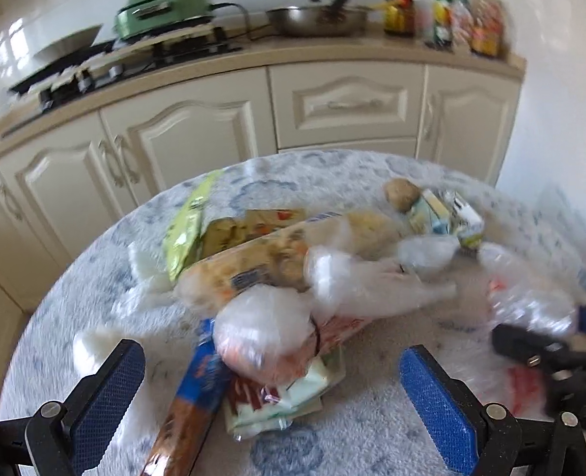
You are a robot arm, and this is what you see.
- The point at (176, 131) vs the point at (160, 73): how much deeper into the scene is the first?
- 106 millimetres.
- Estimate the camera's range to the point at (386, 428).
- 146 millimetres.
- Of the point at (18, 210) and the point at (275, 3), which lies nearer to the camera?
- The point at (18, 210).
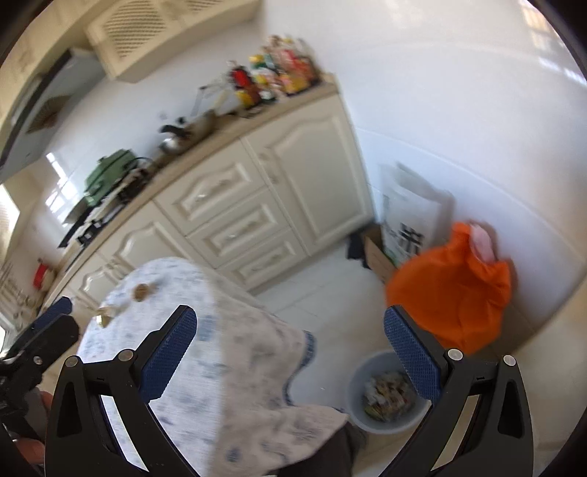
- The point at (342, 278) vs the point at (401, 313): how much deeper into the scene is the first?
- 983 millimetres.
- Estimate the camera's range to the point at (352, 246).
- 1131 millimetres.
- Of the point at (290, 237) and the point at (237, 347), which lies nearer to the camera?
- The point at (237, 347).
